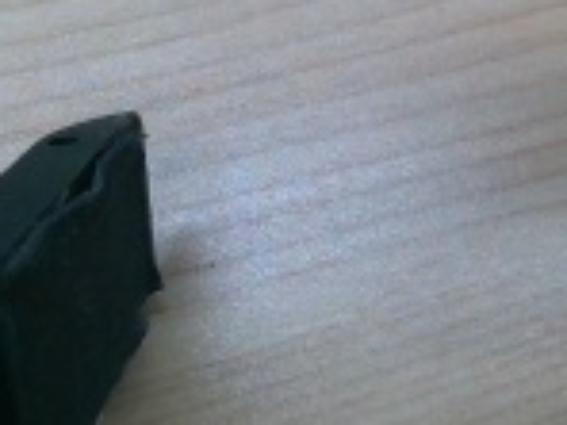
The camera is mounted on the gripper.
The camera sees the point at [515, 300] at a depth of 0.103 metres.
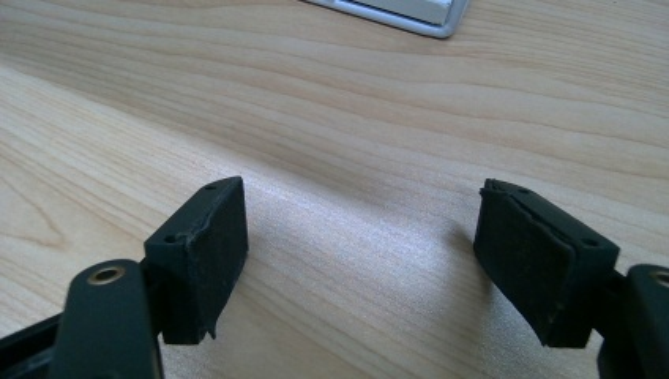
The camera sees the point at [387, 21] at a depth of 0.151 metres.
